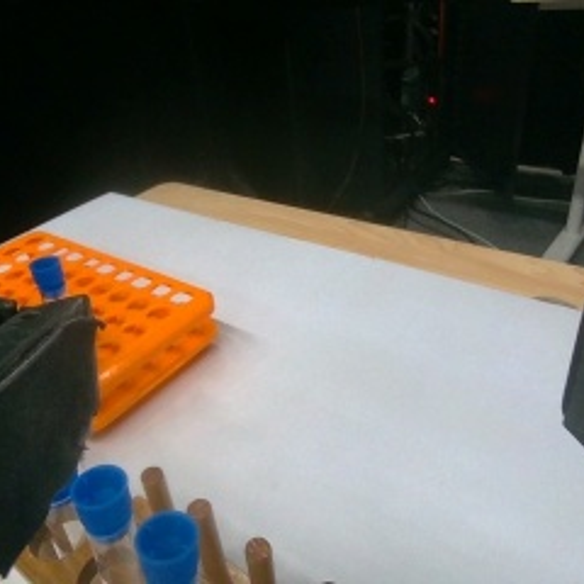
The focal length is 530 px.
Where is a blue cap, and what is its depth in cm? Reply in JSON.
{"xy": [169, 534], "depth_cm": 14.0}
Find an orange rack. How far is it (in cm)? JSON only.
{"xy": [154, 310], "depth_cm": 37.3}
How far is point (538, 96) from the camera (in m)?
1.959
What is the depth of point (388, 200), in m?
1.834
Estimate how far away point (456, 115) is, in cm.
203.5
